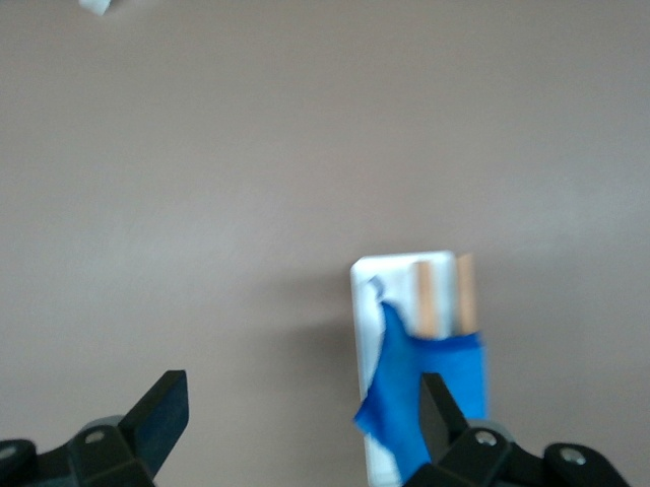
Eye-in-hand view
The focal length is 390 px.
Q: At what distance from the camera does pixel 200,114 appear? Tell me briefly.
A: It's 0.424 meters away.
Q: Say which is more distant from the camera: pixel 399,319 or pixel 69,461. Tell me briefly.
A: I'd go with pixel 399,319.
Q: What's the z-distance of pixel 399,409 from the camera? Tell me briefly.
A: It's about 0.347 meters away.
Q: Estimate the distance between the camera and pixel 494,156. Tell me briefly.
A: Looks like 0.441 meters.
Q: Work out how far pixel 260,341 is from the camera's viewpoint. Tell me briefly.
A: 0.415 meters.
